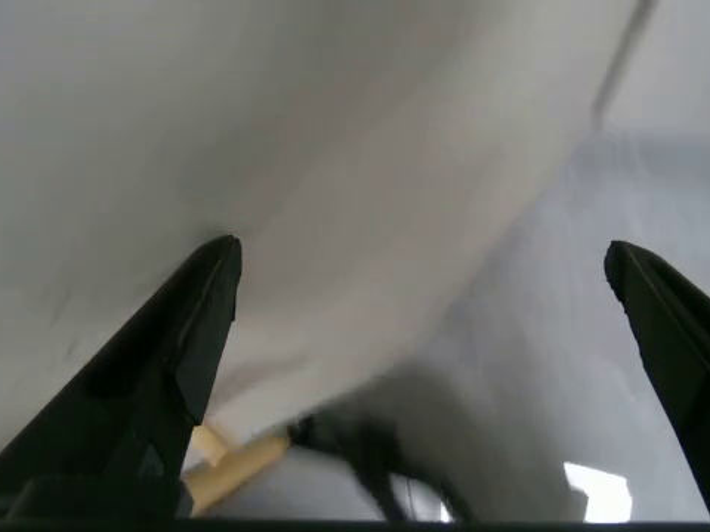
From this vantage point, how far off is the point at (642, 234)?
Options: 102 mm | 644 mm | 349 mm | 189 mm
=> 644 mm
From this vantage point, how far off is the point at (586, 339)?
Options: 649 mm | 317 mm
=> 649 mm
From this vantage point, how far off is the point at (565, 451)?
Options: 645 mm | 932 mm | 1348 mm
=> 645 mm
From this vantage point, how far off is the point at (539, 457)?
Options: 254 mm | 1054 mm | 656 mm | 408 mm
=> 656 mm
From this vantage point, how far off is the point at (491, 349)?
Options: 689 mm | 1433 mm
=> 689 mm
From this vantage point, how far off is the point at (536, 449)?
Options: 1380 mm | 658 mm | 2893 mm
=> 658 mm
